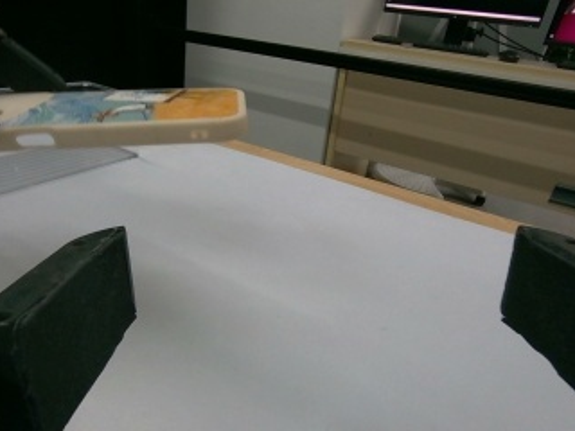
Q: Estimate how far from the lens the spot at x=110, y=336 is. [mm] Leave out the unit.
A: 79
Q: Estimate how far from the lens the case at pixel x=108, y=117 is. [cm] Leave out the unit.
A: 18.8
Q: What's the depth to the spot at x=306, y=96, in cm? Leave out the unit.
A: 155.3
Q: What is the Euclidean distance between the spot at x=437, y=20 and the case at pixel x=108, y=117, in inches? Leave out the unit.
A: 83.7
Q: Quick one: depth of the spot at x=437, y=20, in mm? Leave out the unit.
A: 1920
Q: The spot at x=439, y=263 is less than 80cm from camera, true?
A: yes
